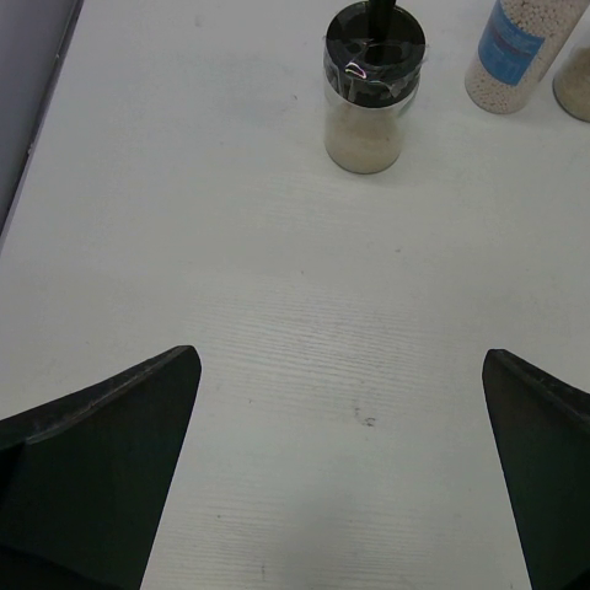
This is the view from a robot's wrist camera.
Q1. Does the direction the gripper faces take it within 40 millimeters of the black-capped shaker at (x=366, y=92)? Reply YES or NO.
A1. YES

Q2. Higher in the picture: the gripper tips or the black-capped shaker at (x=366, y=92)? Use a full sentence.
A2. In the picture, the black-capped shaker at (x=366, y=92) appears higher than the gripper tips.

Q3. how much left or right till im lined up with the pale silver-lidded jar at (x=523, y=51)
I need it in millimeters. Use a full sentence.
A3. To be in line with the pale silver-lidded jar at (x=523, y=51), the fingertips should slide 121 millimeters right.

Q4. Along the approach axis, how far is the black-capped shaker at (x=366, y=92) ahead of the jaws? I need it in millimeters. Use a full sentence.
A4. To be level with the black-capped shaker at (x=366, y=92), the gripper must still advance 200 millimeters.

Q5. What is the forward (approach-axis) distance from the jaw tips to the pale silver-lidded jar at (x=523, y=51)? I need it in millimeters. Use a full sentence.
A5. The remaining forward travel before the fingers are even with the pale silver-lidded jar at (x=523, y=51) is 271 millimeters.

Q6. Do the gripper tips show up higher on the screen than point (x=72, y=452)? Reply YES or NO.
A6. YES.

